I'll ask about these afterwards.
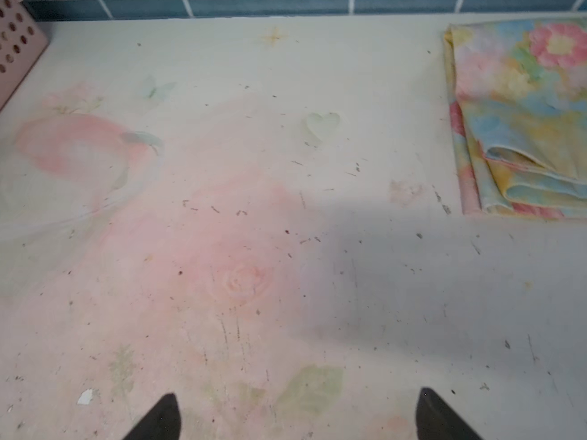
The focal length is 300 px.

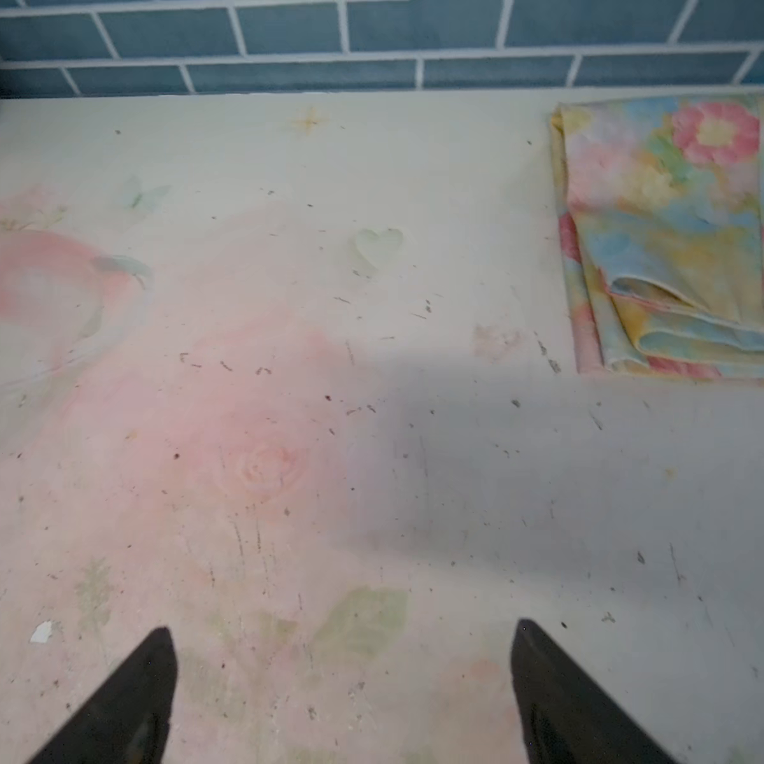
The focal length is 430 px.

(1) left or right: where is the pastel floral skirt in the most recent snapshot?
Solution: right
